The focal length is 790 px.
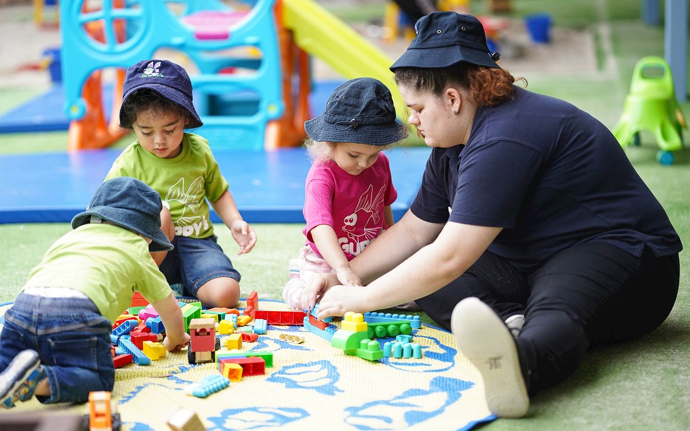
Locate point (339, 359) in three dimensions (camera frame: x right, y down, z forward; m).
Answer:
(-0.02, 0.39, 2.14)

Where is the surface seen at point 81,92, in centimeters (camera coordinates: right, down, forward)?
(-174, -81, 518)

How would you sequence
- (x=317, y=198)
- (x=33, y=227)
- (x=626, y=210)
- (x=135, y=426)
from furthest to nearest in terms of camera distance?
(x=33, y=227) > (x=317, y=198) > (x=626, y=210) > (x=135, y=426)

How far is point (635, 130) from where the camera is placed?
4508 mm

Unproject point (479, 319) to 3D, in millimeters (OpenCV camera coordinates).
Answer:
(279, 216, 1636)

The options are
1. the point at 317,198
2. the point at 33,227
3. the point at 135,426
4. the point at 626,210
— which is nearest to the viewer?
the point at 135,426

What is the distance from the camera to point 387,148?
2.40m

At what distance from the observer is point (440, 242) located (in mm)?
1930

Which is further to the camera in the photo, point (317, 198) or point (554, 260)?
point (317, 198)

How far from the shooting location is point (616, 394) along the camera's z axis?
6.05 feet

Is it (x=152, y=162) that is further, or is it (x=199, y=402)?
(x=152, y=162)

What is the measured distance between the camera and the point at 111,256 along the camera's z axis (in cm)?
191

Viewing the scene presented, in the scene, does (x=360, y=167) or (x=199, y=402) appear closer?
(x=199, y=402)

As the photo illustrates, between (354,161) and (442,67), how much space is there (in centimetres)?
56

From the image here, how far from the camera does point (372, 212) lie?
2.61m

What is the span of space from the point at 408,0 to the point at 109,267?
593cm

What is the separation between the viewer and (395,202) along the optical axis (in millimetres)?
3486

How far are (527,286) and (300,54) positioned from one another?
3789 mm

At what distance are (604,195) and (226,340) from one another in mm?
1107

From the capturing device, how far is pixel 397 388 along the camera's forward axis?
193cm

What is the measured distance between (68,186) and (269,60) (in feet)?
4.99

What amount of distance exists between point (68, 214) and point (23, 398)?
1984 millimetres

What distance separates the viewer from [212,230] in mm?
2828
